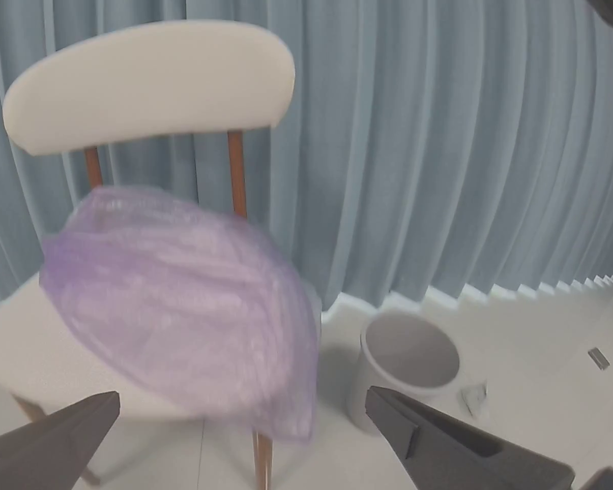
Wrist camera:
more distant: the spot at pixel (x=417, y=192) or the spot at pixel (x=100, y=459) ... spot at pixel (x=417, y=192)
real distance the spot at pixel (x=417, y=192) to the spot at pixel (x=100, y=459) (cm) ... 111.2
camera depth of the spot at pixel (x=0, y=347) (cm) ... 14.4
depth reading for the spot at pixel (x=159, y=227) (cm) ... 29.2
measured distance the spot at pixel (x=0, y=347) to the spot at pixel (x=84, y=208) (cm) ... 21.0
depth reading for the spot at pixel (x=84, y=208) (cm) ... 27.3
